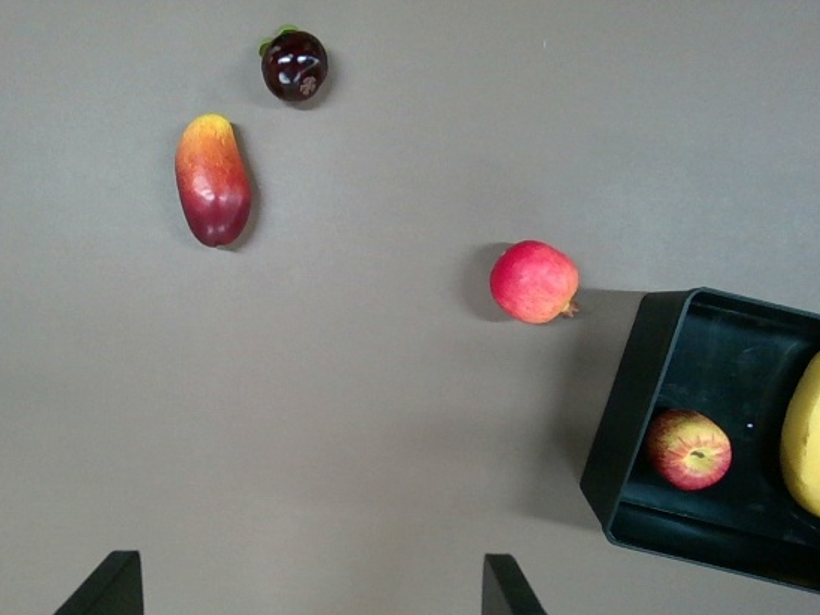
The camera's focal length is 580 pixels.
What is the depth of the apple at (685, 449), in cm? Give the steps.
Physical size ≈ 6.8 cm
Edges: (661, 474), (713, 422)
Size in pixels = √((713 - 661)² + (474 - 422)²) = 74 px
Distance from the camera = focal length · physical size / size in pixels = 580 · 6.8 / 74 = 53.3 cm
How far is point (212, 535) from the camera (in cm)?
66.3
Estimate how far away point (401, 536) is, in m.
0.651
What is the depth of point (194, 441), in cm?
64.3
